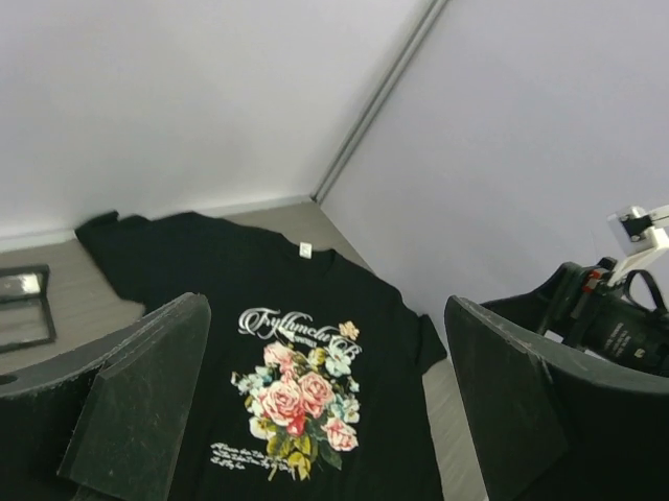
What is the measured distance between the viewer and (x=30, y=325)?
52.2 centimetres

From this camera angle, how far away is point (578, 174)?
704 millimetres

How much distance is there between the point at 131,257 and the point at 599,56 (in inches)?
32.43

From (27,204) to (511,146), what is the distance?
803 millimetres

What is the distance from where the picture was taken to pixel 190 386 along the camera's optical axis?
0.426 ft

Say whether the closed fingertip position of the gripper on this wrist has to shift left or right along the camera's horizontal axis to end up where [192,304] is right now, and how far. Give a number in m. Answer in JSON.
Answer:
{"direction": "left", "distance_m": 0.043}

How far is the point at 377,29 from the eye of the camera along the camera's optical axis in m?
0.769

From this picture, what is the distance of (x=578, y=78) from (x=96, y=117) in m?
0.746

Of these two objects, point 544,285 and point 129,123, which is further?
point 129,123

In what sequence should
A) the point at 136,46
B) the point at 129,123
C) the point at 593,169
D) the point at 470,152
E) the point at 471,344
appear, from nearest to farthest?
the point at 471,344 < the point at 136,46 < the point at 129,123 < the point at 593,169 < the point at 470,152

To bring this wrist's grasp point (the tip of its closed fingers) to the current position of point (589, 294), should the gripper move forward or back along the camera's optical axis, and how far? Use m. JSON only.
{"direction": "forward", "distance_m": 0.202}

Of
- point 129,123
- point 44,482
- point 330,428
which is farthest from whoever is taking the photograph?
point 330,428

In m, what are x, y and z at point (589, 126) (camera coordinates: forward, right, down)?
(0.680, 0.424, -0.211)

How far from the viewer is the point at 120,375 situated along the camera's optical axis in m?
0.086

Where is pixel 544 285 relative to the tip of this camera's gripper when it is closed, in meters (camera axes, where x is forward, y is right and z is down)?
(0.211, 0.187, 0.011)

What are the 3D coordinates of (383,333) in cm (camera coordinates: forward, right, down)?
(83.6, 9.7, 16.5)

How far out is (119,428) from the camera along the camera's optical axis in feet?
0.284

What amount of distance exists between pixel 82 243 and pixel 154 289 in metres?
0.134

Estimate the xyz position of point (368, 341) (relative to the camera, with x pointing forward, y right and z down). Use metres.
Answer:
(0.800, 0.064, 0.174)

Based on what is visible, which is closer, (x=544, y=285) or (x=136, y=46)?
(x=544, y=285)

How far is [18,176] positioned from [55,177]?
0.147ft

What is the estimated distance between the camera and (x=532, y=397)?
0.086 m

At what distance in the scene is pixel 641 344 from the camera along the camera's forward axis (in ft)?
1.125

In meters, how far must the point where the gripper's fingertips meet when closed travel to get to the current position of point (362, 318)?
0.696

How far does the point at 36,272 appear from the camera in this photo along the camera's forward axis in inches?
20.06

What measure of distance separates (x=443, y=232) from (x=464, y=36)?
0.387 meters
